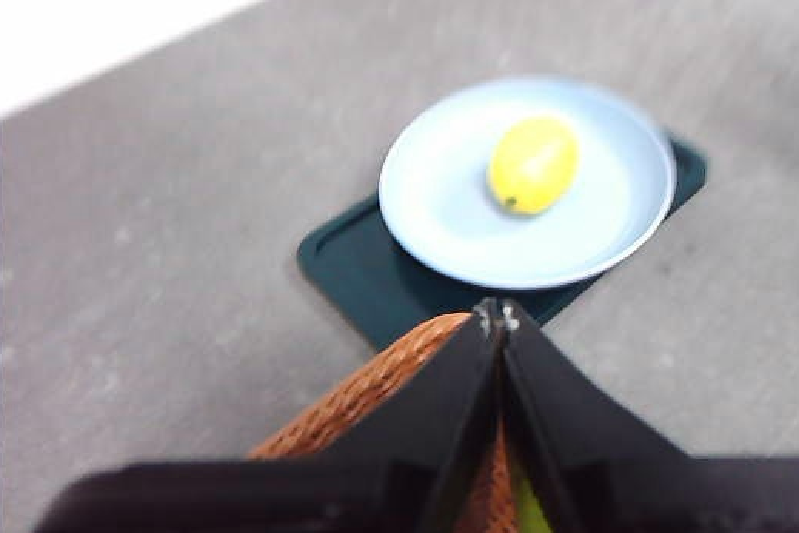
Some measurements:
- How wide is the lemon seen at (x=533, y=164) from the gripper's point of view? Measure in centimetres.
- 7 centimetres, roughly.
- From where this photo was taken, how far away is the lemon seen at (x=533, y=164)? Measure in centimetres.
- 46 centimetres or so.
